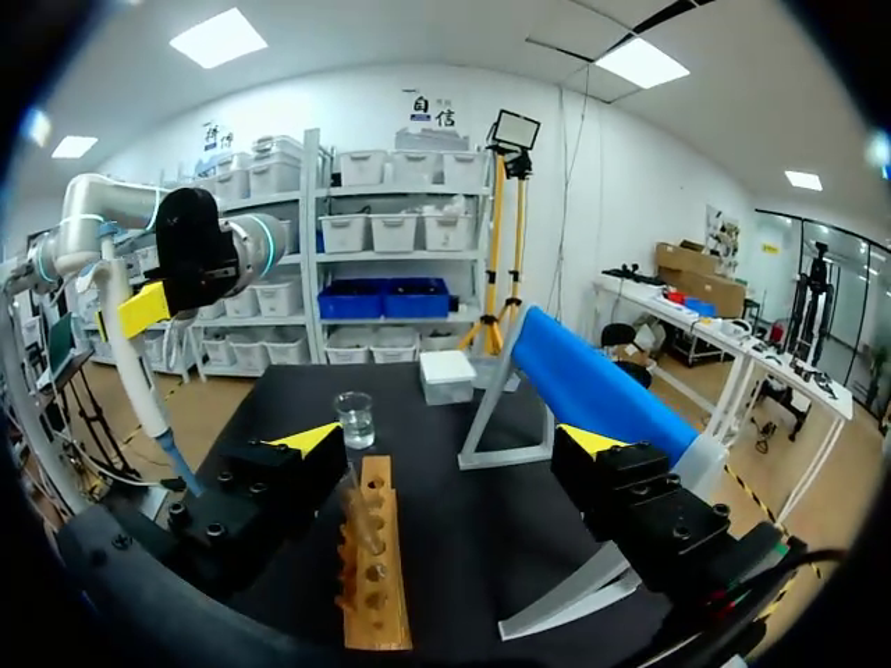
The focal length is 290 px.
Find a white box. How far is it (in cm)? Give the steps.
Location: (391, 228)
Endpoints: (373, 233), (415, 233)
Span in pixels = 415 - 373 = 42 px
True span ≈ 25.1 cm
Distance from the camera = focal length · true span / span in pixels = 290 · 25.1 / 42 = 173.3 cm
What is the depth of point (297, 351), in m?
1.887
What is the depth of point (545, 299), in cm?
262.0
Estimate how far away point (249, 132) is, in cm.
168.5
